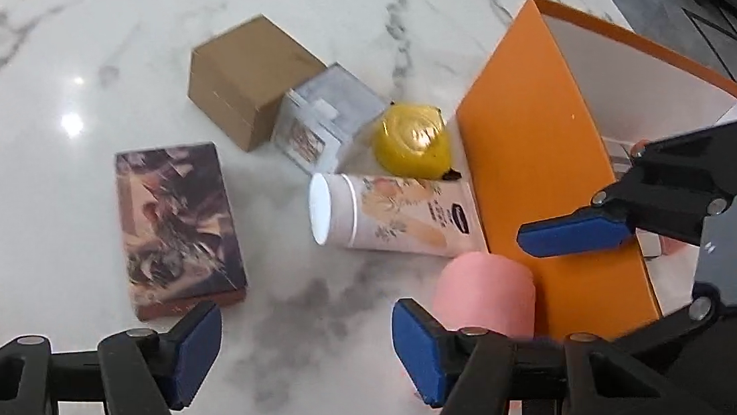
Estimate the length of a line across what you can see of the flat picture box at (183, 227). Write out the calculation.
True span ≈ 5.7 cm
Opposite edges: (121, 238), (232, 220)
Span in pixels = √((232 - 121)² + (238 - 220)²) = 112 px
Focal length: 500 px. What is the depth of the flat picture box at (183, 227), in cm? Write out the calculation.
Distance = focal length · true span / span in pixels = 500 · 5.7 / 112 = 25.4 cm
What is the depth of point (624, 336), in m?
0.122
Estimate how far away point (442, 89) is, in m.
0.379
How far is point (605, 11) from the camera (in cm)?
56.2
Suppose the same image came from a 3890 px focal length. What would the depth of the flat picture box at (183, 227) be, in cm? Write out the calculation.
Distance = focal length · true span / span in pixels = 3890 · 5.7 / 112 = 198.0 cm
